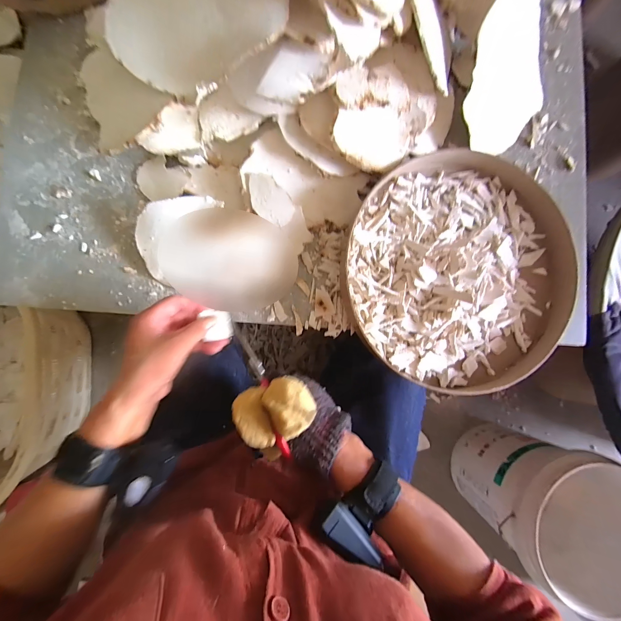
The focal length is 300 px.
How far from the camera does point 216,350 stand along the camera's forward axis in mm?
349

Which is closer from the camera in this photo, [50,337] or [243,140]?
[243,140]

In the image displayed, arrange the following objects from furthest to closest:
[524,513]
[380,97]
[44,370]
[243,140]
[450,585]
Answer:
[44,370]
[524,513]
[243,140]
[380,97]
[450,585]

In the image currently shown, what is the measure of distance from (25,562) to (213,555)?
0.159m

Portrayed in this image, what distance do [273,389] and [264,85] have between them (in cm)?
31.0

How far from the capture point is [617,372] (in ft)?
1.848

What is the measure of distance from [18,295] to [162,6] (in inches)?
14.71

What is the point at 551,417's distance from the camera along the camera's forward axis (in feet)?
2.887

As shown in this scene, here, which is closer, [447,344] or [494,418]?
[447,344]

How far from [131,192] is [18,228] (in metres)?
0.149

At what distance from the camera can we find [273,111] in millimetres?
354

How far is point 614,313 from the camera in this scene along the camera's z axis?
0.593 m

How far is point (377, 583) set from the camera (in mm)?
211

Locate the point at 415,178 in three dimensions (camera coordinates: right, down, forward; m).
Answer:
(0.143, -0.179, 0.402)

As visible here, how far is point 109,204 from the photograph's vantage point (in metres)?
0.394

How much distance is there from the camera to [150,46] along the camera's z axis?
0.951ft

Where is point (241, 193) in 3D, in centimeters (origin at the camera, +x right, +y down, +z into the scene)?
(-8.7, -14.8, 37.4)

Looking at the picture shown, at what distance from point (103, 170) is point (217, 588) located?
0.474 metres

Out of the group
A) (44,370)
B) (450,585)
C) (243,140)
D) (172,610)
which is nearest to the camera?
(172,610)

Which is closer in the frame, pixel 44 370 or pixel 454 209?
pixel 454 209

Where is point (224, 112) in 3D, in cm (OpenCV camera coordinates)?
(-10.5, -24.2, 36.3)

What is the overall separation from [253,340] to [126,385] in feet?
1.278

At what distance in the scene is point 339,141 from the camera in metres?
0.346
